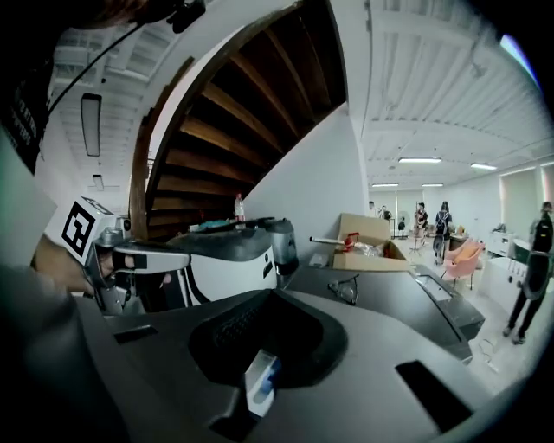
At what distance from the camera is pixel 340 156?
4.341ft

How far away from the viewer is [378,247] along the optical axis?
1043mm

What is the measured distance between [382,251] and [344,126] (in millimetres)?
1457

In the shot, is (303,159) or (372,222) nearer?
(372,222)

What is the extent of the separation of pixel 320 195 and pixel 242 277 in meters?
1.296

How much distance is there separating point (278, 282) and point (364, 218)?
3.721 ft

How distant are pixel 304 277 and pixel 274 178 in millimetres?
1373

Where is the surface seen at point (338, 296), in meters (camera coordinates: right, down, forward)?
(0.229, 0.260, 0.404)

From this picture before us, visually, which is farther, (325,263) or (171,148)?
(325,263)

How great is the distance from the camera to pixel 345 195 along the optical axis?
137.3cm

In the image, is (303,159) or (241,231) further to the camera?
(303,159)

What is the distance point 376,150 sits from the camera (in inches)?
91.69

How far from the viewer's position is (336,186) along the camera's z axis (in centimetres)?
139.7

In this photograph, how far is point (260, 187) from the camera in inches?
68.75

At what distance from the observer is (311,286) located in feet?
1.632

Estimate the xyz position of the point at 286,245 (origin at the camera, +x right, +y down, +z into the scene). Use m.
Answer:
(0.116, 0.208, 1.248)

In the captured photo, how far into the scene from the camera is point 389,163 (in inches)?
109.69
